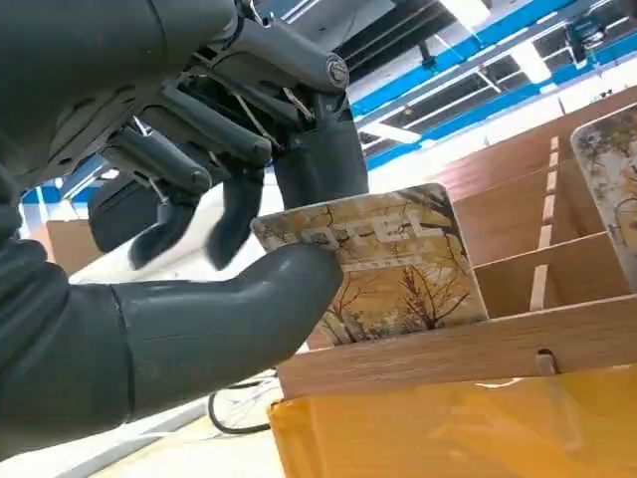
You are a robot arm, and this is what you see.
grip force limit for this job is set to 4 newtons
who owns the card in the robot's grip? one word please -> unknown
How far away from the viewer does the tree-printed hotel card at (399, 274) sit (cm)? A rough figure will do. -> About 11 cm.
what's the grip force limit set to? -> the grip force limit is set to 4 newtons.
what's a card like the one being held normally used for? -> unlocking a hotel room
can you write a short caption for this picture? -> a black robotic hand holds a tree-patterned card above a wooden organizer.
